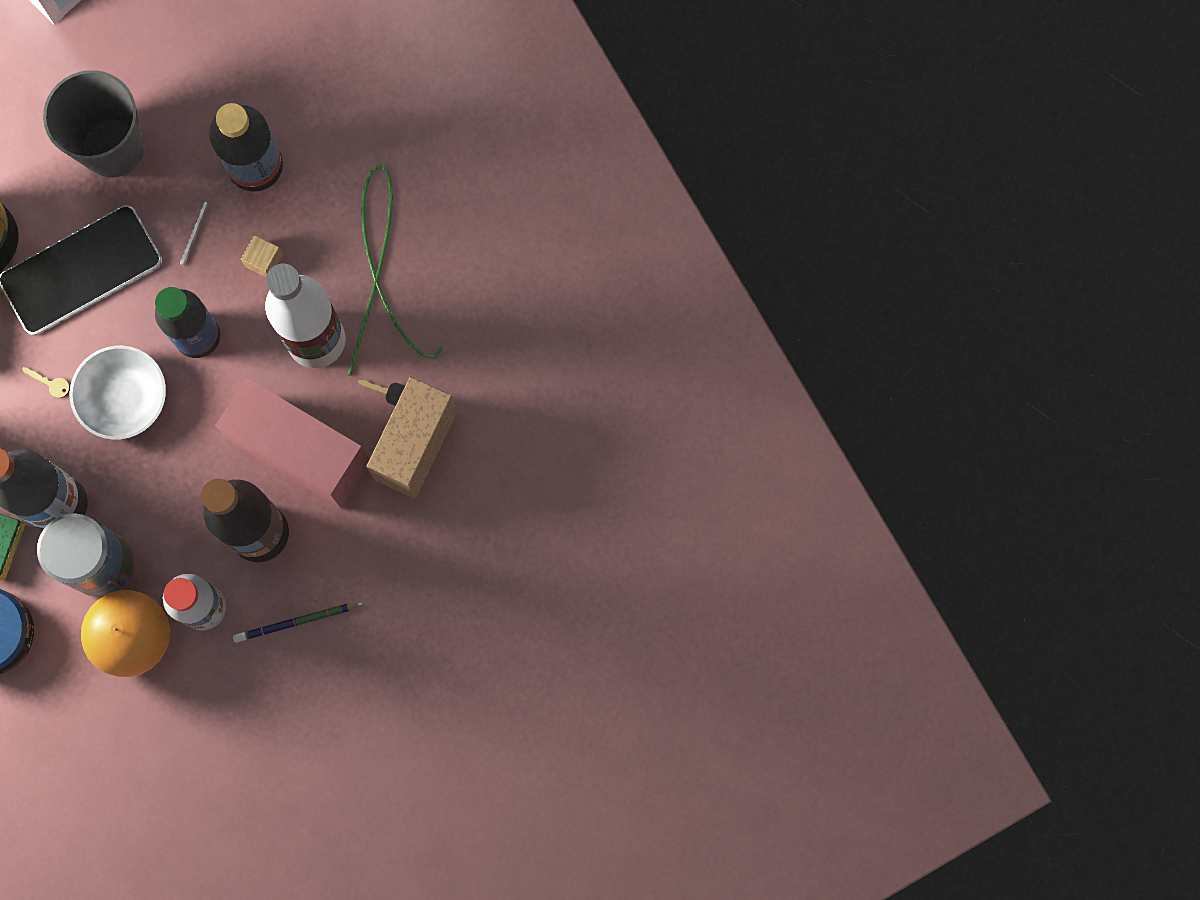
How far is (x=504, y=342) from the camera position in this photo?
2.118 metres

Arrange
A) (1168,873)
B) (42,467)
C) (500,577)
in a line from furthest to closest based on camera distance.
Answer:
(1168,873) > (500,577) > (42,467)

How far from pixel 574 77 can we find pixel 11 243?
23.54 inches

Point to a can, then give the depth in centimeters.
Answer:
(85, 555), 195.5 centimeters

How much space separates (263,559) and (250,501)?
15.8 centimetres

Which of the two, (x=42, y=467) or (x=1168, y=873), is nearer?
(x=42, y=467)

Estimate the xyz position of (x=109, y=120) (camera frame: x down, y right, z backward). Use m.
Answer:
(-0.339, -0.505, -2.155)

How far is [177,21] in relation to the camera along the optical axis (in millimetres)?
2180

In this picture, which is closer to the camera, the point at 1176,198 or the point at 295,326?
the point at 295,326

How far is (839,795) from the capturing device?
6.683ft

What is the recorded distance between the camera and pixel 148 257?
6.971ft

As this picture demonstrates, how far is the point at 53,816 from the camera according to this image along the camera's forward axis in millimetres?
2031

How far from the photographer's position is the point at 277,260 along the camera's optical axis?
2.122m

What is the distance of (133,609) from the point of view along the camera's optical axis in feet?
6.549

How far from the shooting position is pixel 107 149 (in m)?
2.150

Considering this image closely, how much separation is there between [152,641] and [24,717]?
0.165 metres

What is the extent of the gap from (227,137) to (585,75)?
384 millimetres

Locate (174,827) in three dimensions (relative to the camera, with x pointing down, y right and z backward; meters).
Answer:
(0.366, -0.413, -2.029)
